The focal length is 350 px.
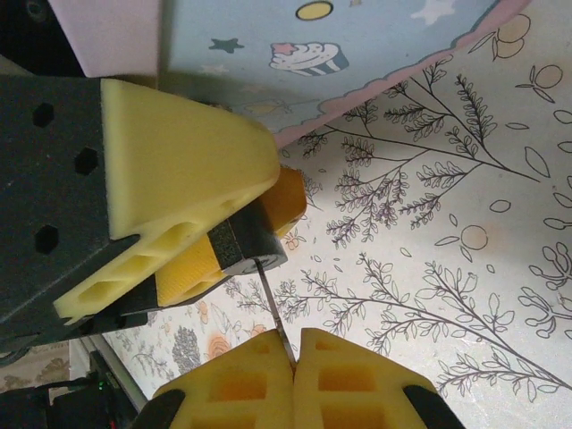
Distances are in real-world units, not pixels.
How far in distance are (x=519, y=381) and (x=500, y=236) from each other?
4.8 cm

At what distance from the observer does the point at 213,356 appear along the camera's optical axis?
26.5 cm

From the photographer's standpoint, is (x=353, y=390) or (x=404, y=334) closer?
(x=353, y=390)

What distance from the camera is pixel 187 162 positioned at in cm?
7.4

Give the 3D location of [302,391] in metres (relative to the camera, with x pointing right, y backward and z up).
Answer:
(0.003, -0.062, -0.032)

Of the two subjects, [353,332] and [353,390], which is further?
[353,332]

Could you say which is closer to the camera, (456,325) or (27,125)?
(27,125)

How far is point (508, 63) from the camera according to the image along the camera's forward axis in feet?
0.370

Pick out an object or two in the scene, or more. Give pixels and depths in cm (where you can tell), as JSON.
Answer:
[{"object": "padlock", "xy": [241, 246], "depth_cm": 9.6}, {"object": "thin metal key", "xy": [275, 308]}]

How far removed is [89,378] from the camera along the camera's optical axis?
494 millimetres

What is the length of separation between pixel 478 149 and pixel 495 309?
0.182 feet

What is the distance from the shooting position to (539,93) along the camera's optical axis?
107mm

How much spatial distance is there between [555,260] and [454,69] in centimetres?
7.3

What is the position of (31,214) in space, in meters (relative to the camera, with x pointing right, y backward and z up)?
(-0.048, -0.064, 0.000)

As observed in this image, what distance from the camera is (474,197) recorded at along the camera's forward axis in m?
0.122

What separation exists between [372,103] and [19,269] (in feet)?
0.449

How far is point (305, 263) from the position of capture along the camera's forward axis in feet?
0.615

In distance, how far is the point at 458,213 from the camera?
0.127 m
